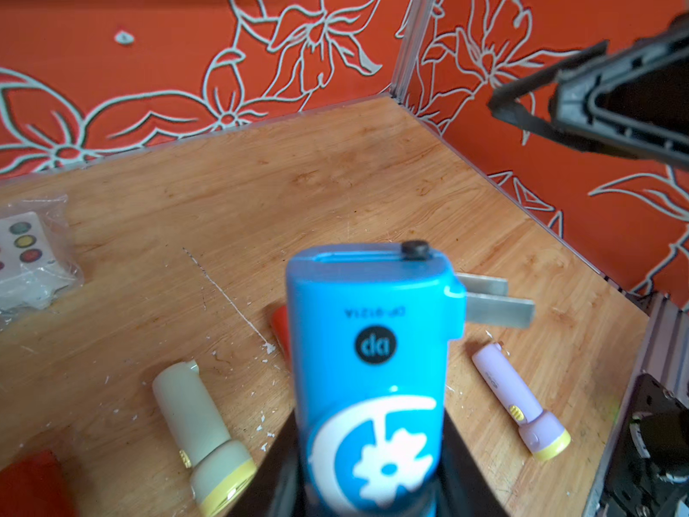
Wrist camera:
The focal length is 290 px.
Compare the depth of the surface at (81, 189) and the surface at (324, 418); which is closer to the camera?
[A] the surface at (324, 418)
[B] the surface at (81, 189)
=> A
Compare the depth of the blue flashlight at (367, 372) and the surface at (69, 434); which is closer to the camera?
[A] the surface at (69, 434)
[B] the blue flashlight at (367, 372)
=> B
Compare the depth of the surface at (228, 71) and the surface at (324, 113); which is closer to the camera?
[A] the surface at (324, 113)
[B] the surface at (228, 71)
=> B
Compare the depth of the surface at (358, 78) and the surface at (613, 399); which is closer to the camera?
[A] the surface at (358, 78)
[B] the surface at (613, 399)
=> B
